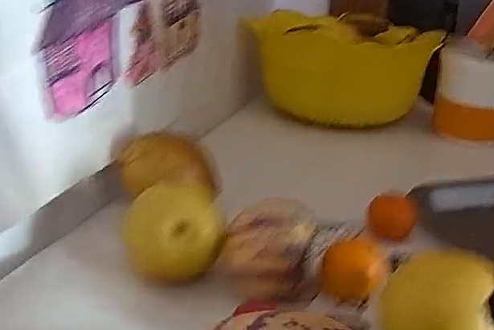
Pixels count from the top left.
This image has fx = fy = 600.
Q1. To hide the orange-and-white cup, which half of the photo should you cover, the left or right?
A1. right

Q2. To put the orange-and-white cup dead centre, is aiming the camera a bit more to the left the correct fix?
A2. no

